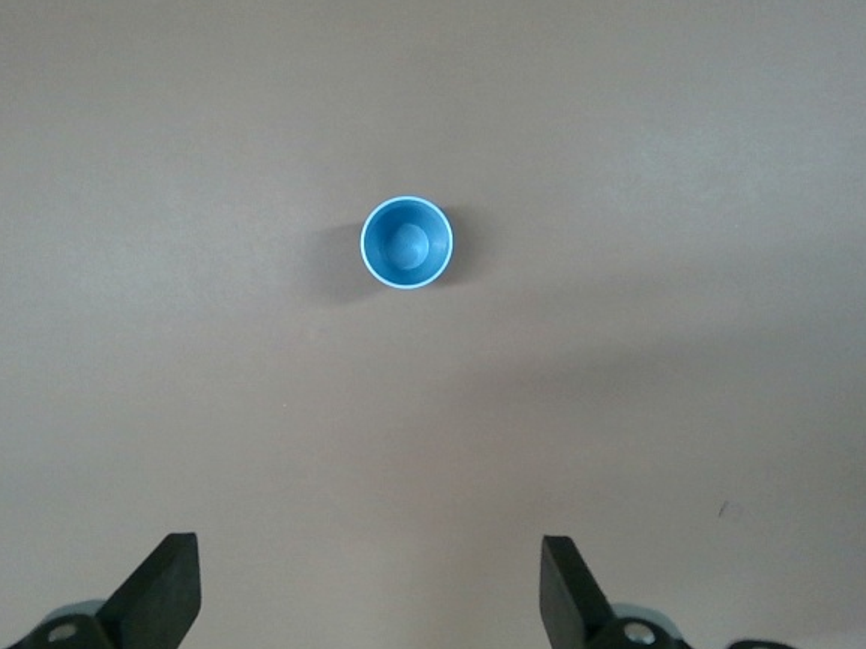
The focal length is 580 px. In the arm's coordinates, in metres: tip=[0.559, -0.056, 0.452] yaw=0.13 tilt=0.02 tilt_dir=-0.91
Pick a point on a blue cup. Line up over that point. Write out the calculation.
Blue cup: at (406, 233)
Where the gripper would land: (392, 364)
Offset right in the image: about 0.018 m
Offset up in the image: about 0.134 m
Image right, in the arm's axes = (cos(yaw), sin(yaw)) = (cos(0.13), sin(0.13)) = (0.992, 0.130)
Image up, in the arm's axes = (-sin(yaw), cos(yaw)) = (-0.130, 0.992)
Move = offset right * image right + offset up * image up = 0.018 * (0.992, 0.130) + 0.134 * (-0.130, 0.992) = (0.000, 0.135) m
Goal = tip + move = (0.559, -0.056) + (0.000, 0.135) = (0.559, 0.079) m
Distance to move = sqrt(0.000^2 + 0.135^2) = 0.135 m
Already lined up (within 0.02 m)? 0.135 >= 0.02, so no
